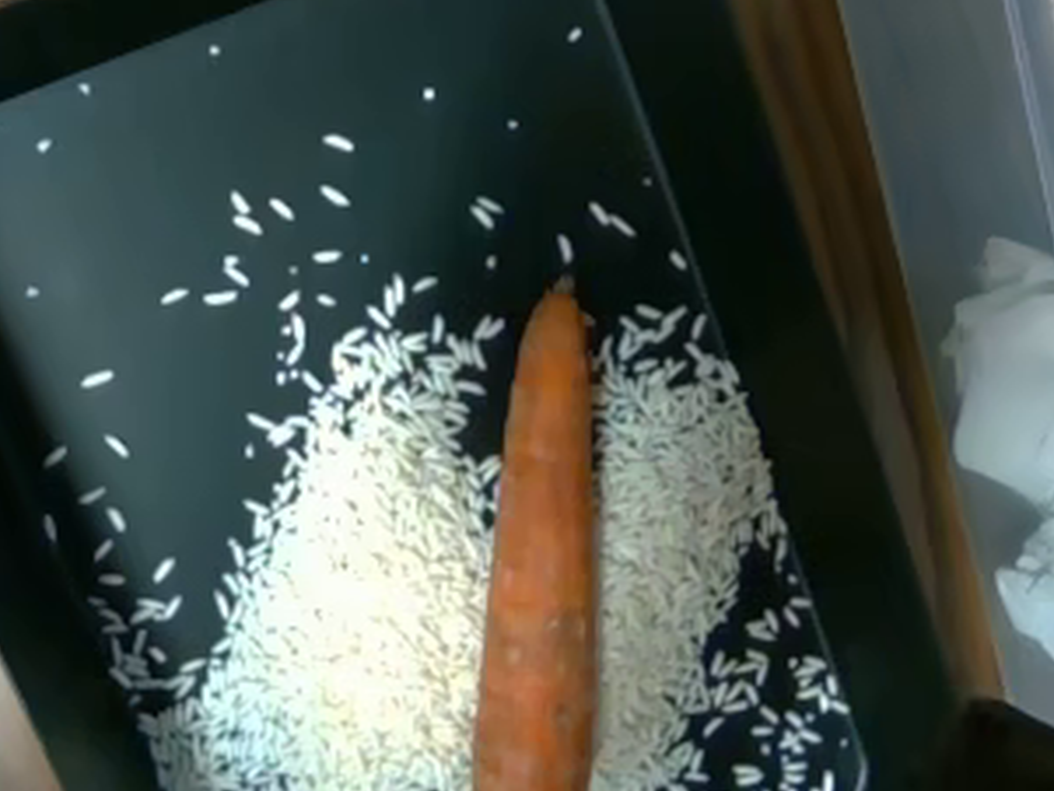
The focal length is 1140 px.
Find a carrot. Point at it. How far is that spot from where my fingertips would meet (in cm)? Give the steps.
Where the fingertips would meet: pixel (371, 769), depth ≈ 9.5 cm
Carrot: pixel (541, 631), depth ≈ 25.5 cm
Forward = object depth - fingertip depth = 25.5 - 9.5 = 16.0 cm
Right of the fingertips ≈ 3.6 cm
Down from the fingertips ≈ 2.6 cm
Straight-line distance = √(forward² + right² + down²) = √(16.0² + 3.6² + 2.6²) = 16.6 cm
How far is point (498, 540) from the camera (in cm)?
26.4
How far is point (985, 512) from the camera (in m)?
0.289
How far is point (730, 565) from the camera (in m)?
0.286
